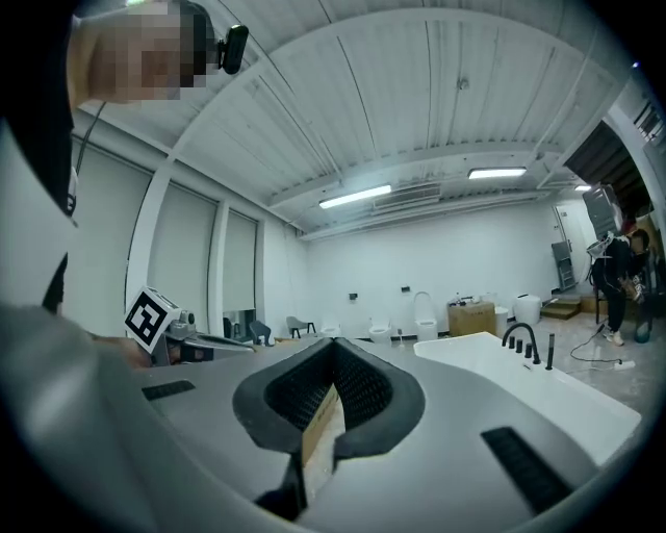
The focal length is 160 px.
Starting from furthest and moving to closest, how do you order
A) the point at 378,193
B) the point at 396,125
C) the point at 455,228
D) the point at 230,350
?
1. the point at 455,228
2. the point at 378,193
3. the point at 396,125
4. the point at 230,350

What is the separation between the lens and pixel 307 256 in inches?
164.87

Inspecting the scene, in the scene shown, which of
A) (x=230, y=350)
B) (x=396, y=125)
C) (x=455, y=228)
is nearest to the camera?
(x=230, y=350)

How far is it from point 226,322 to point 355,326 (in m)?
2.604

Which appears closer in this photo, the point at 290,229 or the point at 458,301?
the point at 458,301

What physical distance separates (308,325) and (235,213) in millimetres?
2446

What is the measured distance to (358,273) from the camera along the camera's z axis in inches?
142.51

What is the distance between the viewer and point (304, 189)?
239.6 cm

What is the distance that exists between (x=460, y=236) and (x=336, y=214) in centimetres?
281.2

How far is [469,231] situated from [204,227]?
4906 mm

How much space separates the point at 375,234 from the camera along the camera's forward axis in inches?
142.54

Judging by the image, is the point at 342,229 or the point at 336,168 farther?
the point at 342,229

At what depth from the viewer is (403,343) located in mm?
2797

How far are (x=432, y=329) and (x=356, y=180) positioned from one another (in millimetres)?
2797

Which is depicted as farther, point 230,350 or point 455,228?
point 455,228

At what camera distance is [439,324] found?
9.058 feet

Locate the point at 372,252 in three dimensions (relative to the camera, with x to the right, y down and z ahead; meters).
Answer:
(0.876, -0.227, 3.577)

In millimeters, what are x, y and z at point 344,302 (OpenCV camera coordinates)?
(255, 940, 3620)

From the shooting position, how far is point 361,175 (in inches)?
81.68

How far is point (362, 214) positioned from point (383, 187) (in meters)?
1.137

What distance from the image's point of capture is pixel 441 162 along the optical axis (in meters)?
2.009

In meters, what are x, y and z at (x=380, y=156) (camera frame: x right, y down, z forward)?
(0.661, -1.509, 1.965)

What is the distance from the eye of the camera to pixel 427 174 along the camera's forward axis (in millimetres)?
2311
